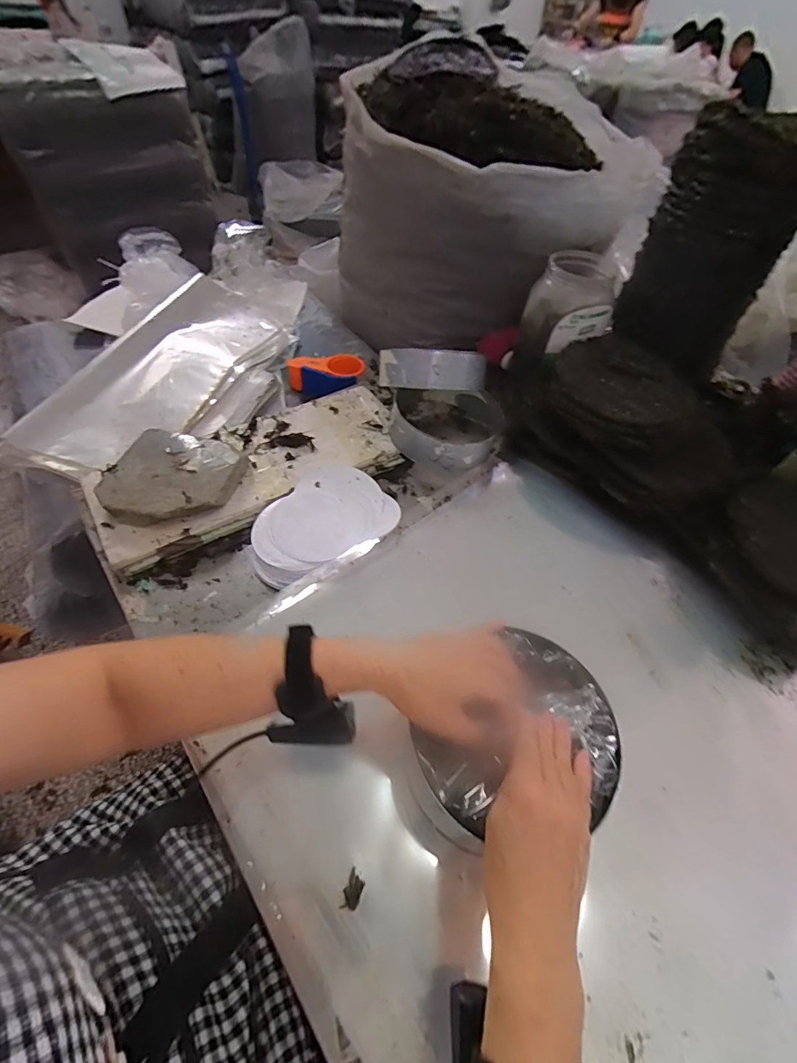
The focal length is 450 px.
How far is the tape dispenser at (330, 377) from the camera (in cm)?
92.5
